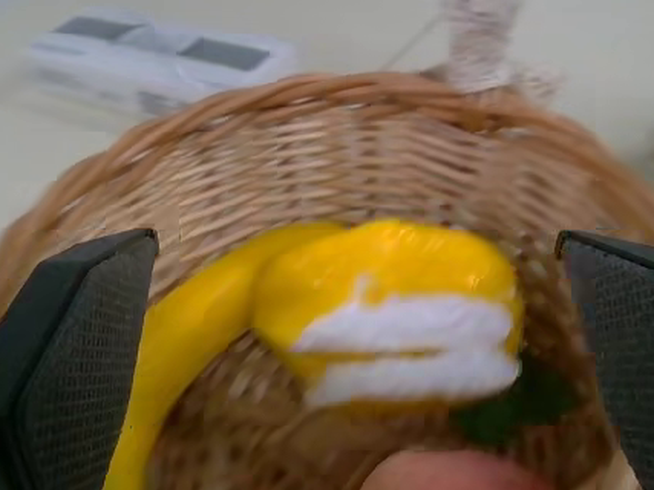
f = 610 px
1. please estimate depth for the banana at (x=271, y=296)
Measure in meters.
0.213 m.
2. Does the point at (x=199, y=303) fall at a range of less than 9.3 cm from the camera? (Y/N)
N.
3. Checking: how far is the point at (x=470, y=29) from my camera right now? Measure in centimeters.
18.5 cm.
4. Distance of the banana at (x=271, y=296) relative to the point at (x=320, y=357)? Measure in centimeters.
2.8 cm.
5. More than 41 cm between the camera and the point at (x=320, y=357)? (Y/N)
N.
